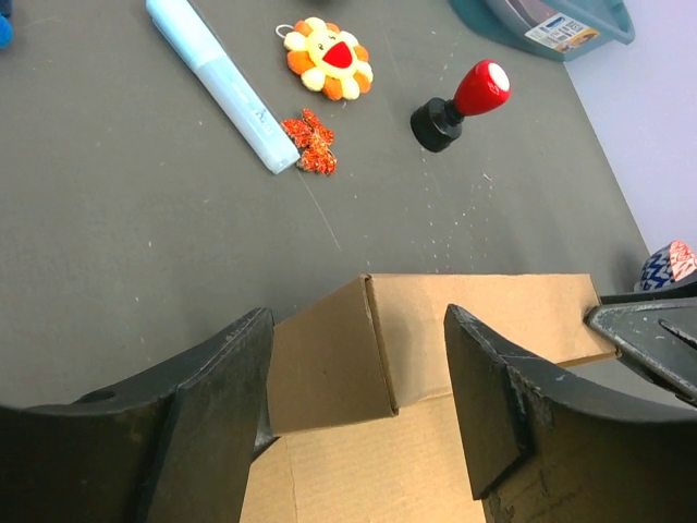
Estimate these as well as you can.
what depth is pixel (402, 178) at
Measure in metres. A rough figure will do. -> 0.33 metres.
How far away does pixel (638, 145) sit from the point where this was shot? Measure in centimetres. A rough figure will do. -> 61 centimetres.
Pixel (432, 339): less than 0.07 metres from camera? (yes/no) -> No.
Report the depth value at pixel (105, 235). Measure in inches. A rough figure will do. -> 8 inches.
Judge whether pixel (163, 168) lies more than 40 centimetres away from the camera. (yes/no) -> No.
